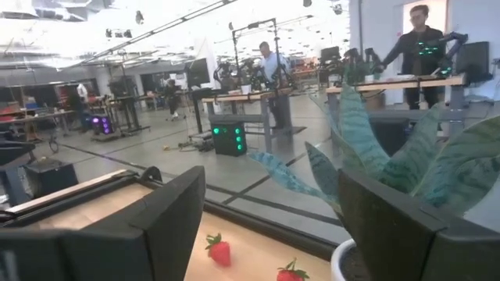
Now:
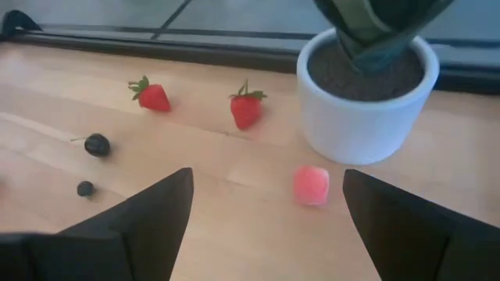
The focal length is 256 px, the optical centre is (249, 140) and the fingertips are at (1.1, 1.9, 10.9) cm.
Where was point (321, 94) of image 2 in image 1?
out of view
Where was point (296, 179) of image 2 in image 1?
out of view
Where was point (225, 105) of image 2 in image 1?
[271, 274]
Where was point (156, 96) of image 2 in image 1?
[223, 251]
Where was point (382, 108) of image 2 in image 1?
out of view
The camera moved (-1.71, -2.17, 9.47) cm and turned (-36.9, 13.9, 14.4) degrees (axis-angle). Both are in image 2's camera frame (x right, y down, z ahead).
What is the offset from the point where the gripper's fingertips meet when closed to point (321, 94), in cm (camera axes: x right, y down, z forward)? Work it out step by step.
Match in image 1: out of view, so can't triangulate
Depth by eye ≈ 17.2 cm
Right of the camera = (x − centre x) × depth ÷ focal length = (321 − 249) × 17.2 ÷ 256 = 4.8 cm
Down from the camera = (y − centre y) × depth ÷ focal length = (94 − 140) × 17.2 ÷ 256 = -3.1 cm
From the fingertips = (right, down, depth) − fingertips = (4.8, -3.1, 17.2) − (1.1, 1.9, 10.9) = (3.7, -5.0, 6.3) cm
Is that point where the fingertips would close? no
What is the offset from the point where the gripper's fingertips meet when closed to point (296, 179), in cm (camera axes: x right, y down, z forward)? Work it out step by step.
Match in image 1: out of view, so can't triangulate
Depth by eye ≈ 21.5 cm
Right of the camera = (x − centre x) × depth ÷ focal length = (296 − 249) × 21.5 ÷ 256 = 3.9 cm
Down from the camera = (y − centre y) × depth ÷ focal length = (179 − 140) × 21.5 ÷ 256 = 3.3 cm
From the fingertips = (right, down, depth) − fingertips = (3.9, 3.3, 21.5) − (1.1, 1.9, 10.9) = (2.8, 1.4, 10.6) cm
Is that point where the fingertips would close? no
